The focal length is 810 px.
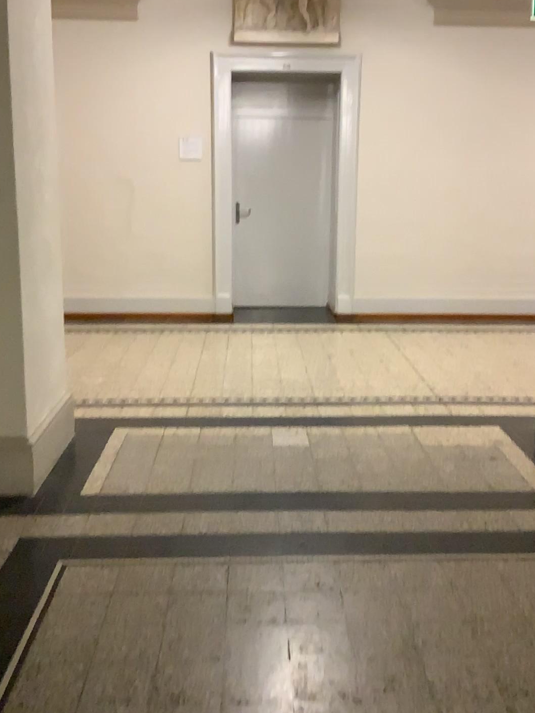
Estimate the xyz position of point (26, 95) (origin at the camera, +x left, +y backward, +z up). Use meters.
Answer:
(1.04, -3.42, 1.12)

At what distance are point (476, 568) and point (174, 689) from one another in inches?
48.9

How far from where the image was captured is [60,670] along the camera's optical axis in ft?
8.09

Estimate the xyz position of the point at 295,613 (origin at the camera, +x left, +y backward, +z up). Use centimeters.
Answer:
(-9, -275, -85)

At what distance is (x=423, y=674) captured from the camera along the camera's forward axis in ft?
8.00

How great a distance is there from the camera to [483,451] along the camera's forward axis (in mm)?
4166

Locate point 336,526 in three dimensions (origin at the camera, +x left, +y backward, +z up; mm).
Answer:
(-283, -3341, -692)

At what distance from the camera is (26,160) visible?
3490mm

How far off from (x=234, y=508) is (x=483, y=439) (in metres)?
1.55

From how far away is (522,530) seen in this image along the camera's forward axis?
10.9 feet

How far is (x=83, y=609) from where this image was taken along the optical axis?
2781mm

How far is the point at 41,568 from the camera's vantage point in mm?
3049

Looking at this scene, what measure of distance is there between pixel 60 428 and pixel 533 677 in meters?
2.78

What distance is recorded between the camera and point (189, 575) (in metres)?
2.99

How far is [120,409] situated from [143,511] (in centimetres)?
143

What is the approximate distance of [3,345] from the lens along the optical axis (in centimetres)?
363
